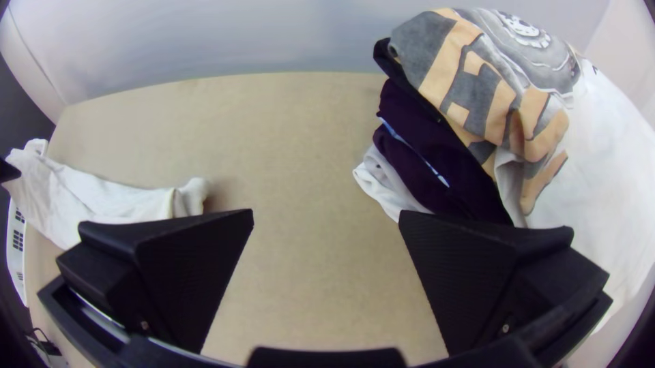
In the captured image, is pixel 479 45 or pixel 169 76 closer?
pixel 479 45

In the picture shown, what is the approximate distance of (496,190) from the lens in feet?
0.45

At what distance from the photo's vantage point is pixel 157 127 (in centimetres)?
30.0

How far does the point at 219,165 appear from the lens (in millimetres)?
271

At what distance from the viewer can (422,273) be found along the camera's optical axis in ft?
0.27

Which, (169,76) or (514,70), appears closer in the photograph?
(514,70)

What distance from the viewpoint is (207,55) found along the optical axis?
445mm

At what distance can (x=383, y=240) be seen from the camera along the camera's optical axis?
23.0 cm

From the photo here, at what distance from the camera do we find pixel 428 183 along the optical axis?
195 mm

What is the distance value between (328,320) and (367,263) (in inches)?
2.85

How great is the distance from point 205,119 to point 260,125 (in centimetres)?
9.0

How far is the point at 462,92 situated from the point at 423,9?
34.1cm

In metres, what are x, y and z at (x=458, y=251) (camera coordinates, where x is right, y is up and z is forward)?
(0.041, -0.030, 0.061)

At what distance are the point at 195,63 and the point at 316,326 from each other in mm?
563

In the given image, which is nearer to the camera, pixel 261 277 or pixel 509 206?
pixel 509 206

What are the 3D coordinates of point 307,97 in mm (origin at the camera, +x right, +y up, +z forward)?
(-29, 83, 321)

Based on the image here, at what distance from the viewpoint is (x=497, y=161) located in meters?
0.12

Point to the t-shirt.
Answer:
[102,197]
